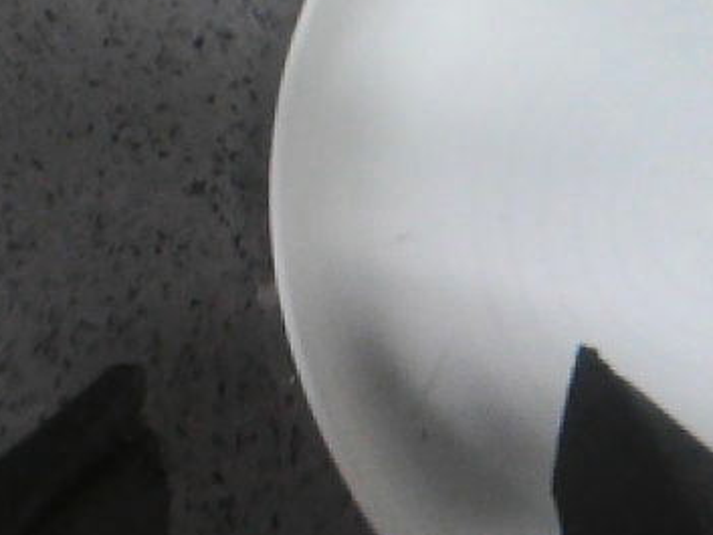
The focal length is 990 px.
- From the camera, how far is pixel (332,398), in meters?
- The depth is 0.171 m.
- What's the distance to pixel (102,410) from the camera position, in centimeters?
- Estimated at 10.2 cm.
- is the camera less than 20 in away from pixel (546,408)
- yes
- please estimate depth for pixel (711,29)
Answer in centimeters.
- Depth: 20.9 cm.
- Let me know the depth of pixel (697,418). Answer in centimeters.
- 19.4 cm, roughly.
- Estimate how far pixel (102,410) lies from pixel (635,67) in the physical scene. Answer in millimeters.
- 144 mm or so.
